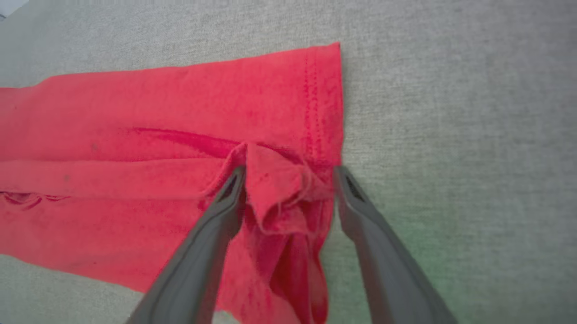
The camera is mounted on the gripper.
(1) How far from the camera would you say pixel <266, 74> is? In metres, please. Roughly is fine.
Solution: Around 0.13 m.
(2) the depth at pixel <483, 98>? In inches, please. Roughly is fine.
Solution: Looks like 4 in.
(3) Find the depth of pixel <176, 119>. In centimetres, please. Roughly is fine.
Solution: 13 cm from the camera.
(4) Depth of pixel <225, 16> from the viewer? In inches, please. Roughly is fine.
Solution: I'd estimate 6 in.
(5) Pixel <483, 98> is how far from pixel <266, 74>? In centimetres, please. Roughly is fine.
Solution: About 11 cm apart.
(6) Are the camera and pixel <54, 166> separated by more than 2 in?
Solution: yes
